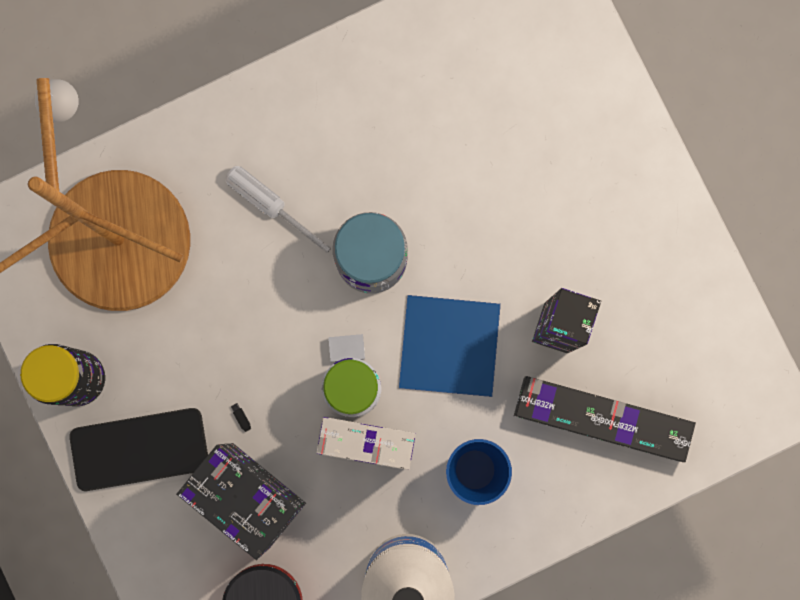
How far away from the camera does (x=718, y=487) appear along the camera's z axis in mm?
2415

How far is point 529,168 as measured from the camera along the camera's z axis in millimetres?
1795

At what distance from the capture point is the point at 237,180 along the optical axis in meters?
1.77

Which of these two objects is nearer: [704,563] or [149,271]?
[149,271]

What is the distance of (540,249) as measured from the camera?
1.79 metres

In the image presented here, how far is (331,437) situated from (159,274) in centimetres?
30.6

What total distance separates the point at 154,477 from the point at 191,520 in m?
0.06

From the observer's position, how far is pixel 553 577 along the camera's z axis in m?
2.40

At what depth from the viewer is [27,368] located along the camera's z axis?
1.62 m

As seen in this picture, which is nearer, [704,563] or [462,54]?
[462,54]

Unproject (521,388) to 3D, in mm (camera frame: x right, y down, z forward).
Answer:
(132, 96, 1764)

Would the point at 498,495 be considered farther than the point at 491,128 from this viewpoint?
No

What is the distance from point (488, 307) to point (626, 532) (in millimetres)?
755

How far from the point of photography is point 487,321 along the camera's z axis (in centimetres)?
177.8

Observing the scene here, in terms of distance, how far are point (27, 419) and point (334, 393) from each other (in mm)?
895

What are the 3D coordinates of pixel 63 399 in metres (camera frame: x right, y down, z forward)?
(-0.340, 0.101, 1.640)

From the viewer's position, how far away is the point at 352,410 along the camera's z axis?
1677mm
